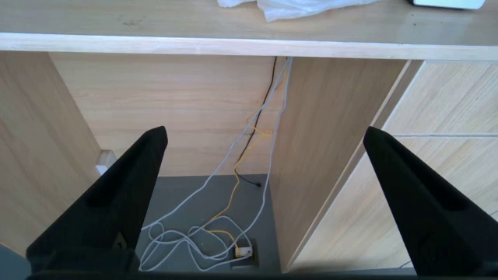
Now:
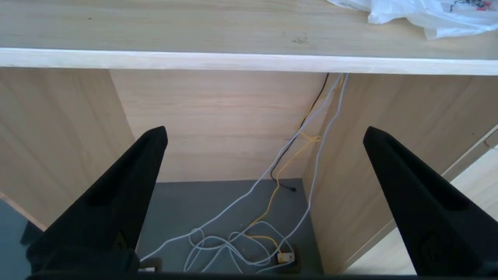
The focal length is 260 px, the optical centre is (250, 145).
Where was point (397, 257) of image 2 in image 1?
[339, 250]
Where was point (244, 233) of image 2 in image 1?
[204, 228]
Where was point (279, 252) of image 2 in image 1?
[236, 246]
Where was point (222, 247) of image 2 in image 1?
[180, 241]
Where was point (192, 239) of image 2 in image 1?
[152, 233]
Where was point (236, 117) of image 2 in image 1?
[190, 111]
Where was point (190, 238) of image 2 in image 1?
[149, 232]
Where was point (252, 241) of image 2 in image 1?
[211, 235]
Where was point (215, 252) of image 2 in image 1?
[172, 246]
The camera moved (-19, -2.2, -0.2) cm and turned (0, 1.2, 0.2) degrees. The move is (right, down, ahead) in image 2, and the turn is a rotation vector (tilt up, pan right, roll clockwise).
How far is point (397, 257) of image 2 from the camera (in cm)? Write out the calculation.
Match in image 1: (339, 250)
Lens distortion: small
With the camera's turn undone = (339, 250) rotated by (0, -1.2, -0.2) degrees = (333, 249)
Disparity in x = 333 - 397 = -64 px
Pixels from centre = 333 - 250 = 83 px
Depth = (focal length × move right - pixels from centre × move ahead) / disparity = (260 × (-19) - 83 × (-0.2)) / (-64) = (-4940 - (-16.6)) / (-64) = -4923.4 / (-64) = 76.9 cm
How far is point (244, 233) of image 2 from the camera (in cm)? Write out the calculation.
Match in image 1: (204, 228)
Lens distortion: small
With the camera's turn undone = (204, 228) rotated by (0, -1.2, -0.2) degrees = (199, 228)
Disparity in x = 199 - 244 = -45 px
Pixels from centre = 199 - 250 = -51 px
Depth = (focal length × move right - pixels from centre × move ahead) / disparity = (260 × (-19) - (-51) × (-0.2)) / (-45) = (-4940 - 10.2) / (-45) = -4950.2 / (-45) = 110.0 cm
